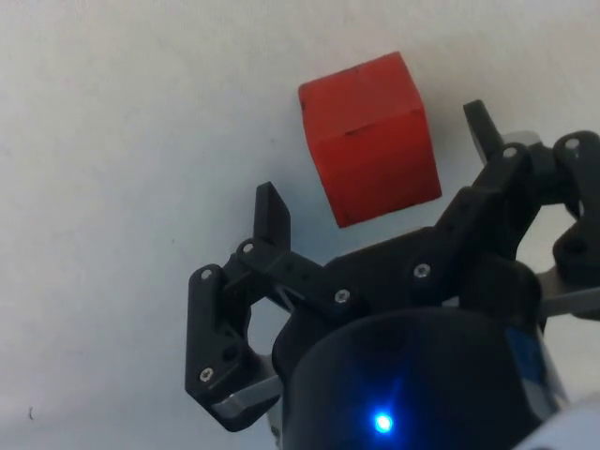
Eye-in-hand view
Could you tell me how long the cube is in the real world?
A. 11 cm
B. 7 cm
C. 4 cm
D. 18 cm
B
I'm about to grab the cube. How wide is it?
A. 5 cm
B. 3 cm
A
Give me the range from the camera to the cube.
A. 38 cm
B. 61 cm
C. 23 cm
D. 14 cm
C
